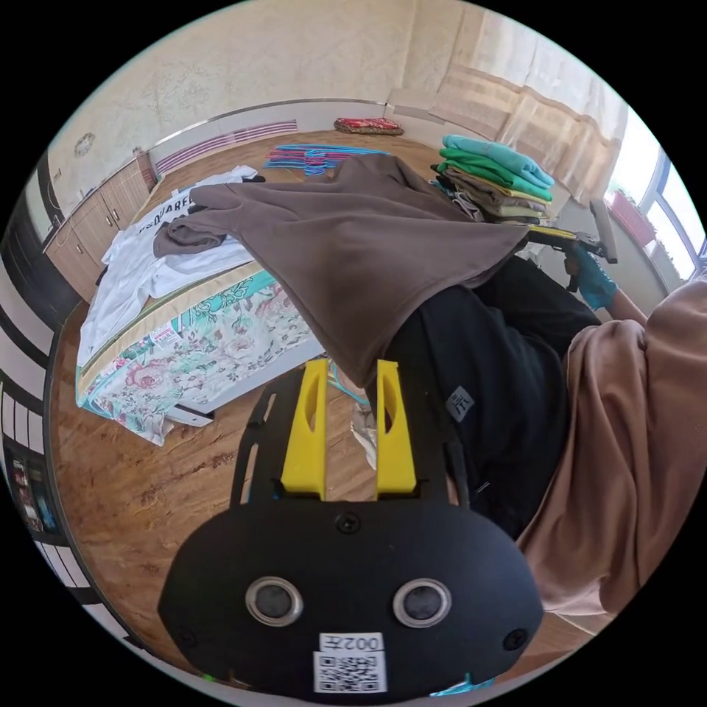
<question>Is the point at [305, 526] nearer the camera than the point at [438, 180], or is it the reverse?</question>
<answer>the point at [305, 526]</answer>
<question>At what distance from the camera does the point at [198, 220] appear in millimeters?</question>
<answer>around 293mm</answer>
<question>How far away does the point at [210, 451] sit from the point where this was shot in millimeters?</question>
<answer>around 683mm</answer>
<question>Depth-wise, how much farther is the point at [521, 311] than the point at [409, 470] in millimeters?</question>
<answer>around 201mm</answer>
